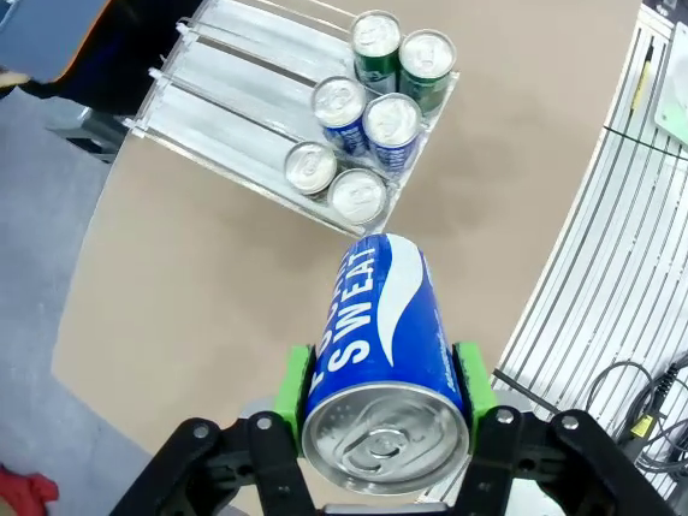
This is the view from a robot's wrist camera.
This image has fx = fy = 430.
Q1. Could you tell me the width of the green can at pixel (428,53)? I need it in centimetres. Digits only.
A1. 4.5

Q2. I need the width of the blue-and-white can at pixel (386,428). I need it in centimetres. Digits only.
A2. 4.2

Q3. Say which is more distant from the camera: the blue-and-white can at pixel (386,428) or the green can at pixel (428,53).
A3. green can

